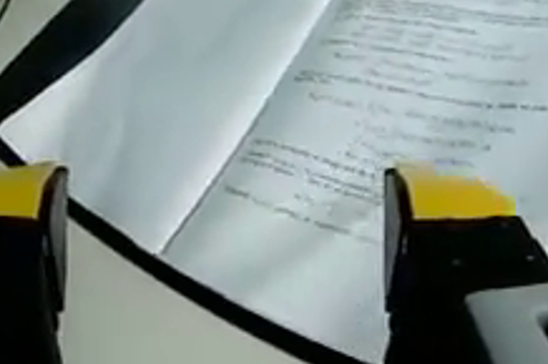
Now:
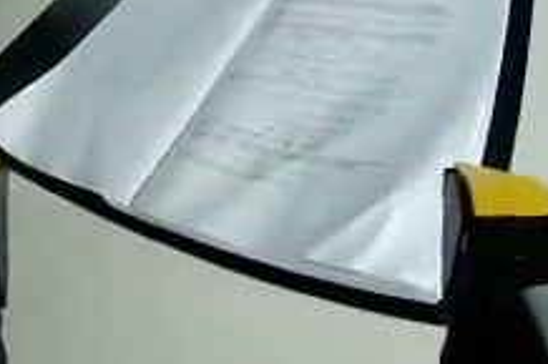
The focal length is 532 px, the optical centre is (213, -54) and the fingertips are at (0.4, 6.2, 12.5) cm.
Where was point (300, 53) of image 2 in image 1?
[391, 44]
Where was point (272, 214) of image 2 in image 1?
[352, 285]
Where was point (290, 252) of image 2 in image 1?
[370, 337]
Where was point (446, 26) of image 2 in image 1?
out of view
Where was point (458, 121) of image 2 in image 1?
out of view
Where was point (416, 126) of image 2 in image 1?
out of view
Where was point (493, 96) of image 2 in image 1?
out of view
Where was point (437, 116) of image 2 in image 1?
out of view
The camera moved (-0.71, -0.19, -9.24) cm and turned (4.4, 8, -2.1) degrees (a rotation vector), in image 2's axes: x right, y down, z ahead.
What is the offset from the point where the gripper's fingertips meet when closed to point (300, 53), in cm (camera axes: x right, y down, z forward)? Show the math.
Same point in image 1: (391, 44)
Lens distortion: small
Corrected for the turn = (391, 44) rotated by (-4.4, -8, 2.1) degrees = (310, 88)
Parallax in y = 88 − 53 = 35 px
Pixels from centre = 88 − (-54) = 142 px
Depth = (focal length × move down − pixels from centre × move ahead) ÷ parallax = (532 × (-0.19) − 142 × (-9.24)) ÷ 35 = (-101.08 − (-1312.08)) ÷ 35 = 1211 ÷ 35 = 34.6 cm
Right of the camera ≈ 5.8 cm
Down from the camera ≈ 7.2 cm
From the fingertips = (right, down, depth) − fingertips = (5.8, 7.2, 34.6) − (0.4, 6.2, 12.5) = (5.4, 1.0, 22.1) cm
Between the fingers? no
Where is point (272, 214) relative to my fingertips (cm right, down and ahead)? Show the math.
Same point in image 1: (352, 285)
Lens distortion: too large to triangulate
Estimated depth ≈ 24.9 cm
Right of the camera ≈ 3.1 cm
Down from the camera ≈ 13.9 cm
From the fingertips = (right, down, depth) − fingertips = (3.1, 13.9, 24.9) − (0.4, 6.2, 12.5) = (2.7, 7.7, 12.4) cm
Between the fingers? no
